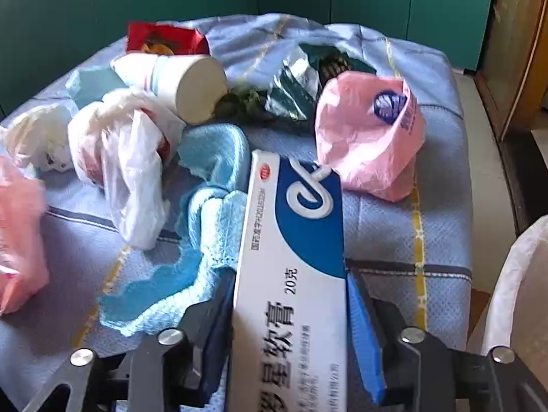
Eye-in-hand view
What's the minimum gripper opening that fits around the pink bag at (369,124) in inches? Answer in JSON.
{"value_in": 2.4}
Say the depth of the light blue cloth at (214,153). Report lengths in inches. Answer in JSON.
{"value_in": 7.3}
